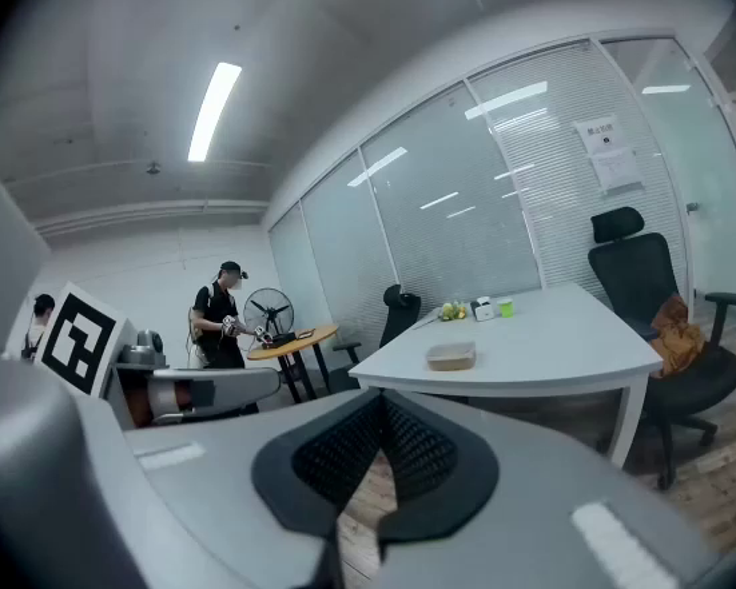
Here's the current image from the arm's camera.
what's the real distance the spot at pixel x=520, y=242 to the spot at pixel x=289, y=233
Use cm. 269.5 cm.
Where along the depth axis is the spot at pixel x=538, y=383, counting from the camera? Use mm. 364 mm.
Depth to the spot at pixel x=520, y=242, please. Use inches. 42.0 in.
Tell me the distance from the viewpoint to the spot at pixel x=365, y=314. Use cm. 204.6 cm.
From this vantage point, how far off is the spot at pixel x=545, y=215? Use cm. 92.9 cm.
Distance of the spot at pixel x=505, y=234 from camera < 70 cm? No.
